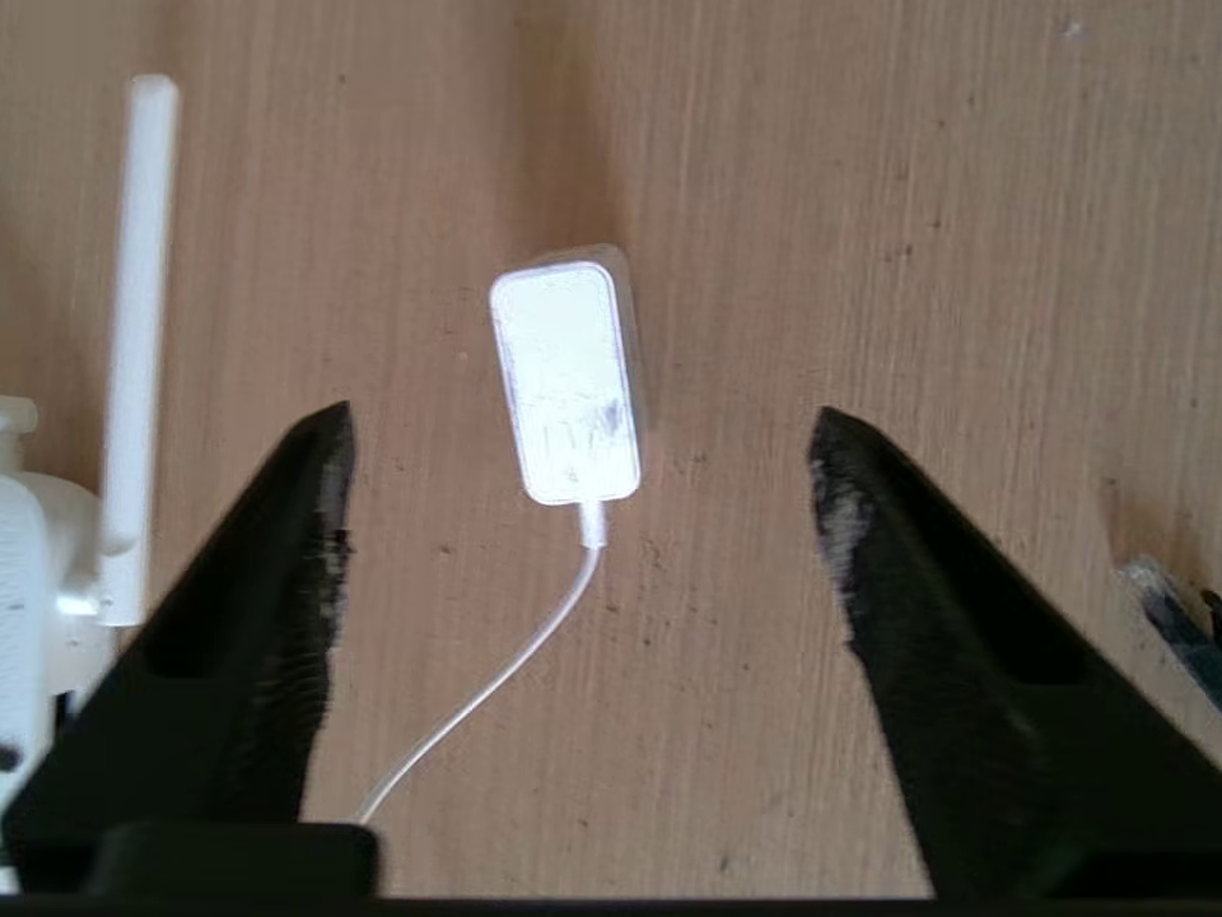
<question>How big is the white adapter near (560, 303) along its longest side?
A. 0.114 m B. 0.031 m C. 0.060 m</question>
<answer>C</answer>
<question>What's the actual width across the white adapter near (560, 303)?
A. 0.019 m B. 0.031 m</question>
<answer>B</answer>
